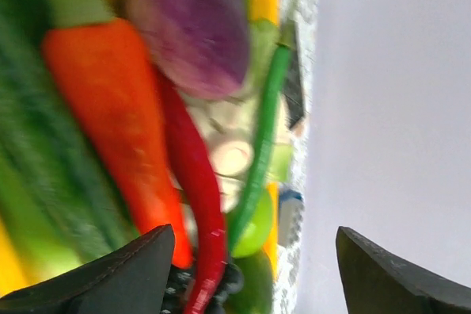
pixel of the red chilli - (x=198, y=196)
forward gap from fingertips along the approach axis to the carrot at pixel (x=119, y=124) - 0.037 meters.
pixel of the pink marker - Not found.
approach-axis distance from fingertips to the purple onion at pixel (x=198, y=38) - 0.079 meters.
